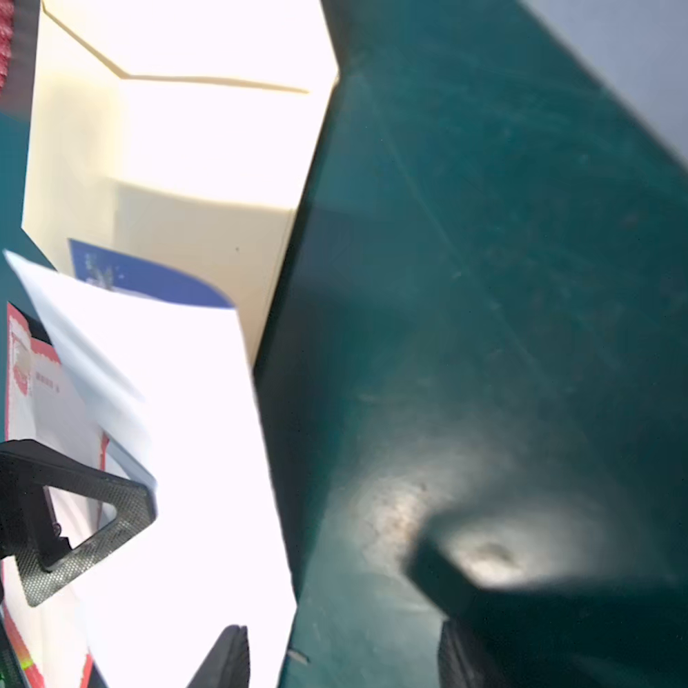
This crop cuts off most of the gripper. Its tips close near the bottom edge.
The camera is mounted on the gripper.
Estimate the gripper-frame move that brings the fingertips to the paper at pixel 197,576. left by 4.8 centimetres, down by 4.2 centimetres, forward by 5.8 centimetres
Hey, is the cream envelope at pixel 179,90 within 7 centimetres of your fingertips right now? no
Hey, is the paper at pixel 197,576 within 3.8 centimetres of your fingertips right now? no
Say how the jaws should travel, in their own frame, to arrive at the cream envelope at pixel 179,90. left by 5.0 centimetres, up by 10.1 centimetres, forward by 11.0 centimetres
